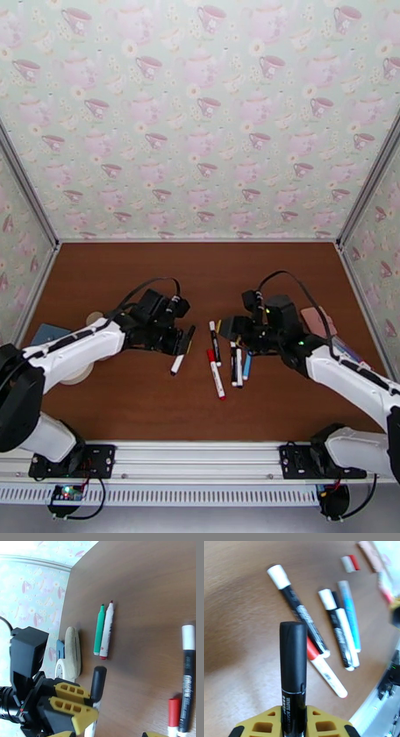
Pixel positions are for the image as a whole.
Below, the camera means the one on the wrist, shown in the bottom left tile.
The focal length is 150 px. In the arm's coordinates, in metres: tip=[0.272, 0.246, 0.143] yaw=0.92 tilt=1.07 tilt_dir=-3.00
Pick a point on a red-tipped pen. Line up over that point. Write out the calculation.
Red-tipped pen: at (107, 629)
Going straight down, the gripper lands at: (191, 710)
Error right in the picture ≈ -0.166 m
Error up in the picture ≈ 0.154 m
Picture right, in the arm's axes = (cos(yaw), sin(yaw)) = (cos(0.92), sin(0.92)) = (0.606, 0.796)
Picture up, in the arm's axes = (-sin(yaw), cos(yaw)) = (-0.796, 0.606)
Move = error right × picture right + error up × picture up = -0.166 × (0.606, 0.796) + 0.154 × (-0.796, 0.606) = (-0.223, -0.039) m
Goal = tip + move = (0.272, 0.246) + (-0.223, -0.039) = (0.049, 0.207) m
Distance to move = √((-0.223)² + (-0.039)²) = 0.226 m
Lined up before the move (within 0.02 m)? 0.226 ≥ 0.02, so no
